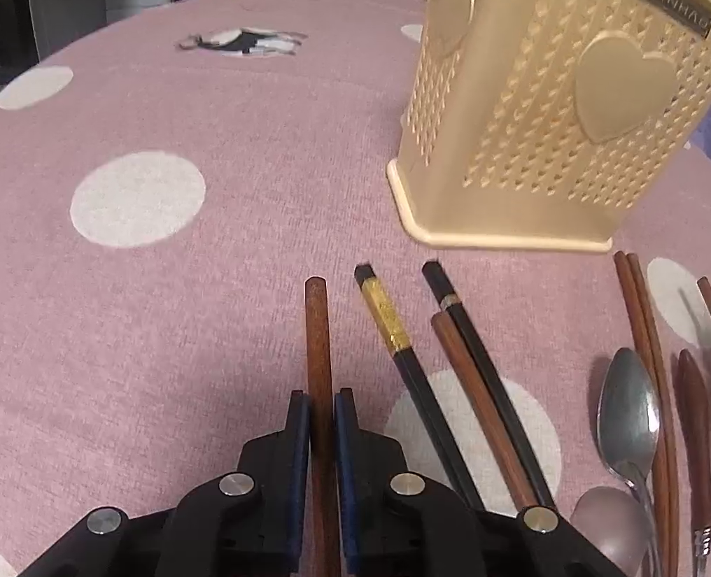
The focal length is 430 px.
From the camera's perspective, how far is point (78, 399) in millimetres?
125

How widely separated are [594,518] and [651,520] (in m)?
0.031

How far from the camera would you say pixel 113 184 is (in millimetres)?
189

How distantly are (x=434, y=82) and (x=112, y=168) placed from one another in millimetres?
167

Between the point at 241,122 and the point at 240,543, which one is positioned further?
the point at 241,122

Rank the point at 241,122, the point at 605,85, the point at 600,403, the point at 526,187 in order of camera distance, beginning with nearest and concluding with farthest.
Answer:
the point at 605,85 < the point at 600,403 < the point at 526,187 < the point at 241,122

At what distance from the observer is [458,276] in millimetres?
189

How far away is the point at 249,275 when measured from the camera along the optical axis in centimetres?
17.0

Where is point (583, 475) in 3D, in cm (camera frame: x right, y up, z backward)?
(9.1, -7.3, -14.0)

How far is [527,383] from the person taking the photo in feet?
0.531

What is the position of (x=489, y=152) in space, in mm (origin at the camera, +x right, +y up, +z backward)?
(53, 53, -158)

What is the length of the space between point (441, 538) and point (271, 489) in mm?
35

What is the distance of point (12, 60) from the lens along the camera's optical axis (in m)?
0.503

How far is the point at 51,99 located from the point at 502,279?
320mm

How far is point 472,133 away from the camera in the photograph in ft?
0.492

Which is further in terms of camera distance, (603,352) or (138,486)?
(603,352)

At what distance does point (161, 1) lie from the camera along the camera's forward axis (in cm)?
67.3

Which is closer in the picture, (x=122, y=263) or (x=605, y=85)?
(x=605, y=85)

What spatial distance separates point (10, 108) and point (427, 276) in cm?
31.8

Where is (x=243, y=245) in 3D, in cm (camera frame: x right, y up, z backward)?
(-4.8, 1.8, -17.9)

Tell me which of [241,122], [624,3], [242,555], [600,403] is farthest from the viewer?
[241,122]

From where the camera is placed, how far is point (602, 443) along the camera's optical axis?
145 millimetres

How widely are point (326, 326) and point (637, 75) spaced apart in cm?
15.7
